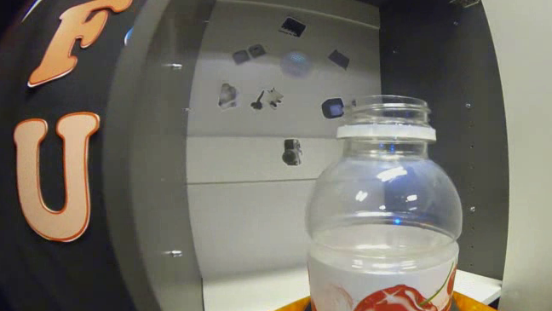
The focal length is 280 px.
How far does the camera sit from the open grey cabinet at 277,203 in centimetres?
43.2

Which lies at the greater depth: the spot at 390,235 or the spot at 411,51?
spot at 411,51

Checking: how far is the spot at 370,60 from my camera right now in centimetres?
51.3

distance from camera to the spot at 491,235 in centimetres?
24.2

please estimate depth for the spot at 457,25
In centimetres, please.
30.7

